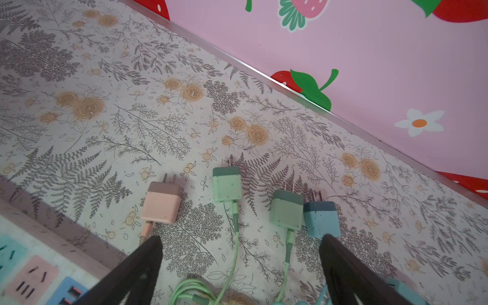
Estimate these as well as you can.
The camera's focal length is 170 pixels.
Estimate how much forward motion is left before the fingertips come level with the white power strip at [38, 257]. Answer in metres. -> 0.052 m
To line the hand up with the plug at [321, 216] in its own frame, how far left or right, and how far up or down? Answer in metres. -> 0.115 m right / 0.101 m down
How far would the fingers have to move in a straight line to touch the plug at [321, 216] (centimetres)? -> 18.9 cm
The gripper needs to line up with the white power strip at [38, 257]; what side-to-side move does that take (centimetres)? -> 21.1 cm left
